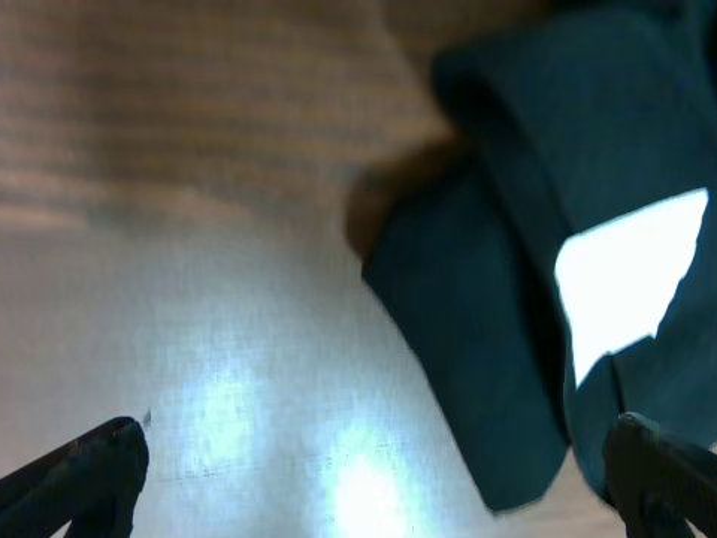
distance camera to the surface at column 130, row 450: 0.09 metres.
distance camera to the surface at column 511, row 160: 0.14 metres.
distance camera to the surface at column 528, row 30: 0.15 metres.
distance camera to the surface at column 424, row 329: 0.18 metres.
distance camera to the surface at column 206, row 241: 0.19 metres.
